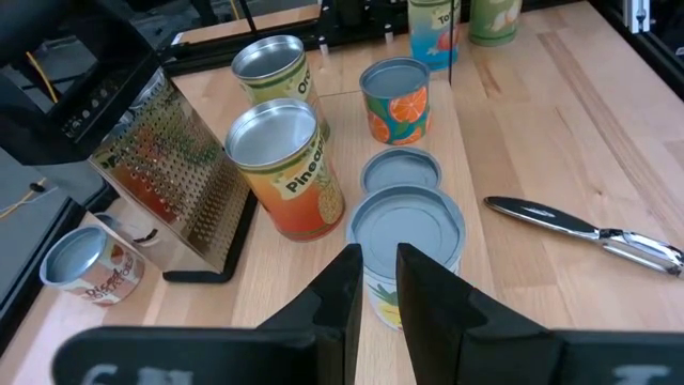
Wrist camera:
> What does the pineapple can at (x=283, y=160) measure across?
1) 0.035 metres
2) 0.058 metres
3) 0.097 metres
2
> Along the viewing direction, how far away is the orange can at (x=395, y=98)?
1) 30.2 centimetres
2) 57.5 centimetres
1
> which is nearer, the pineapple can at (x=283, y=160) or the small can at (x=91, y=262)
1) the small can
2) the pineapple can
2
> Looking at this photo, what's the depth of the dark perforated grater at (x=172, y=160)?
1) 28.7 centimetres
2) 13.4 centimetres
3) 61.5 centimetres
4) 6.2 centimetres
1
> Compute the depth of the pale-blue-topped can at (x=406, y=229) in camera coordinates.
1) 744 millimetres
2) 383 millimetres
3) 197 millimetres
3
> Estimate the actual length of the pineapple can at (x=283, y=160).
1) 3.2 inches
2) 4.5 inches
2
